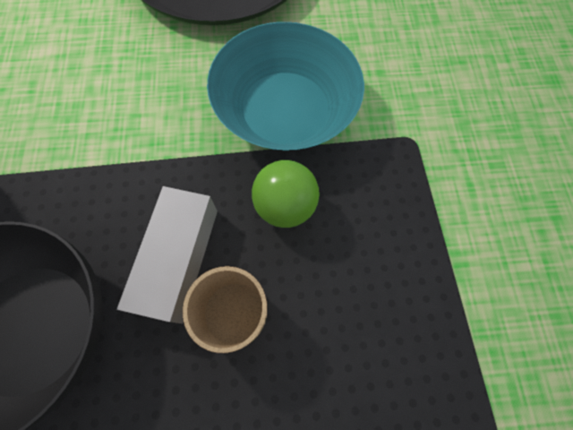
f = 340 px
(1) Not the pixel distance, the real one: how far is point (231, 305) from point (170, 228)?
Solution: 79mm
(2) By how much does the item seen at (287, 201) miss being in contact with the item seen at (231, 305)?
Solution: 48mm
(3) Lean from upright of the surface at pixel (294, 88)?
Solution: 90°
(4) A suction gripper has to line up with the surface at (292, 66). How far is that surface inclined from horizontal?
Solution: 51°
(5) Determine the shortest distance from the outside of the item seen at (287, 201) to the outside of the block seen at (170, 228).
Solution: 34mm
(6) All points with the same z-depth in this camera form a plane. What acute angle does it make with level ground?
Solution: 20°
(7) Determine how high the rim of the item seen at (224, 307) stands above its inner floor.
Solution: 49mm
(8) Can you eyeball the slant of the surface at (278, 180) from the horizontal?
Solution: 11°
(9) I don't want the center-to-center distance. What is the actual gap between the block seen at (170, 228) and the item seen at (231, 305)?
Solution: 12mm
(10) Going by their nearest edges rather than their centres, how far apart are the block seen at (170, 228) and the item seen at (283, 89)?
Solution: 57mm
